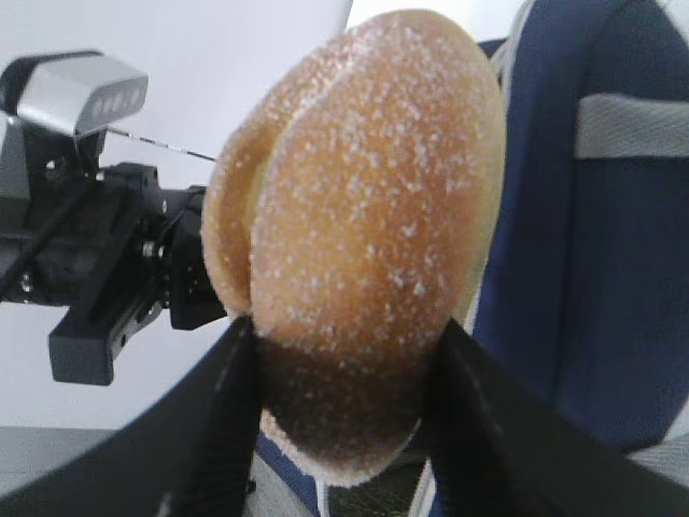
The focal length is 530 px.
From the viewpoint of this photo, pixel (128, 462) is 2.6 in away.
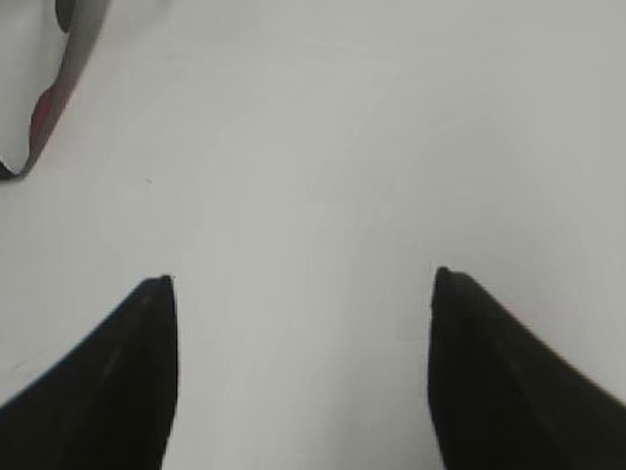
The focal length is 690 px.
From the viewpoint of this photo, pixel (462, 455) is 4.2 in away.
